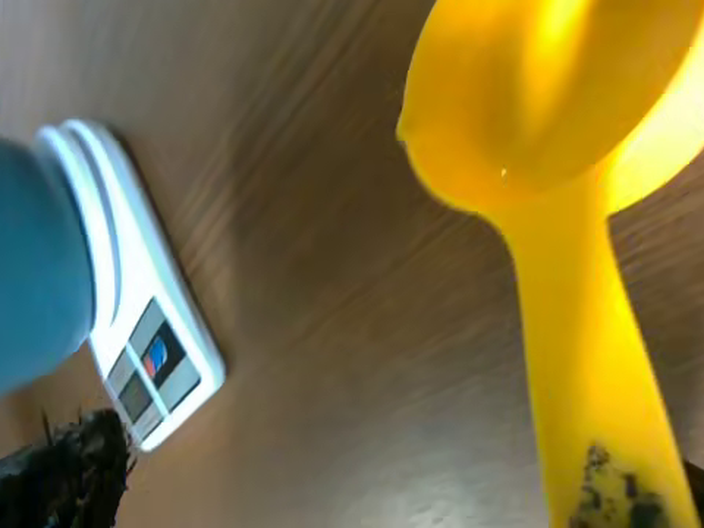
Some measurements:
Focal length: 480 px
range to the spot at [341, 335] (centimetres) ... 19.8
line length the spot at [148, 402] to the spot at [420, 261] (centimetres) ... 24.4
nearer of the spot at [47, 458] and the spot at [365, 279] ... spot at [47, 458]
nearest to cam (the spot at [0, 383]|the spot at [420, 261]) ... spot at [420, 261]
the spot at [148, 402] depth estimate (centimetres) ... 32.0
